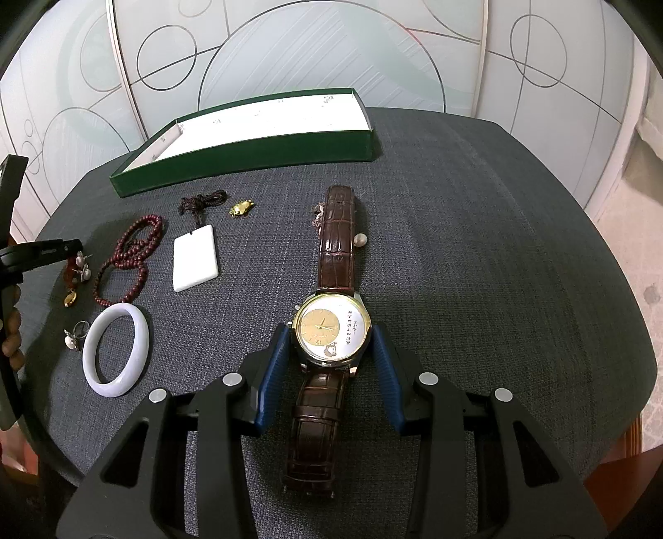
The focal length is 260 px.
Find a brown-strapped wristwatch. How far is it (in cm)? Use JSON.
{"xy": [331, 327], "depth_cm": 11.4}
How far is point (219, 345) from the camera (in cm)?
12.8
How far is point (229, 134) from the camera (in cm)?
32.1
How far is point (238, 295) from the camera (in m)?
0.148
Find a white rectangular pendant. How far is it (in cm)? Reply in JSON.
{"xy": [194, 257], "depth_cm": 16.4}
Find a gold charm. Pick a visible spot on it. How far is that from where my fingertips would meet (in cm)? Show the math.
Where the fingertips would meet: at (335, 338), depth: about 12.9 cm
Gold charm: at (240, 207), depth: about 19.5 cm
Forward = object depth - fingertip depth = 19.5 - 12.9 = 6.6 cm
Right of the fingertips: about -7.6 cm
Down from the fingertips: about -8.6 cm
Straight-line distance = sqrt(forward^2 + right^2 + down^2) = sqrt(6.6^2 + (-7.6)^2 + (-8.6)^2) = 13.2 cm
